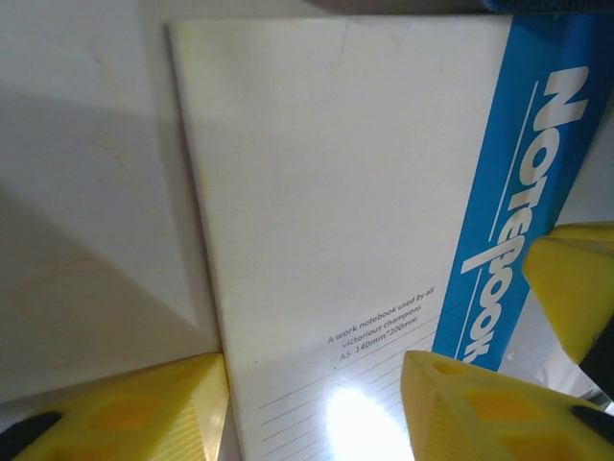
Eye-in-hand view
1. quick q: point <177, 323> farther from cam than point <596, 148>? Format: JSON
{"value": false}
2. At what distance from the camera does point <575, 404> appear (centimetres)? Format: JSON
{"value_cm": 6.4}
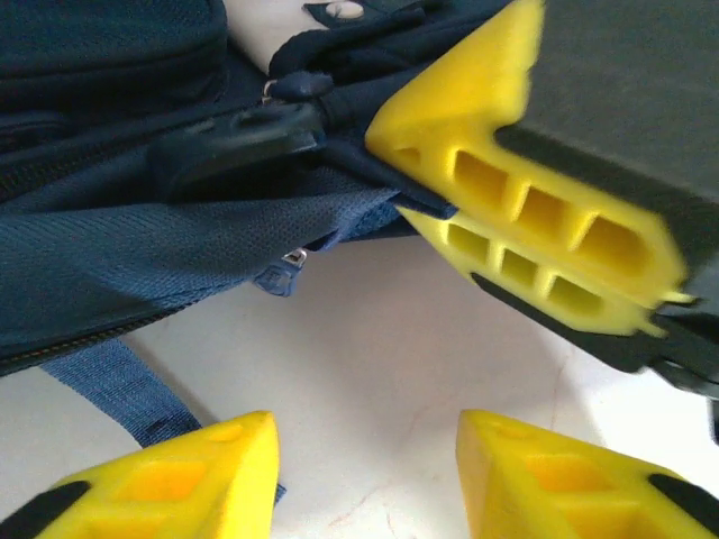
3. quick q: point <237, 368> farther from cam than point <421, 313>? Format: JSON
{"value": false}
4. At what distance from the camera does point <609, 245> appear (centimetres)? Format: JSON
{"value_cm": 7.1}
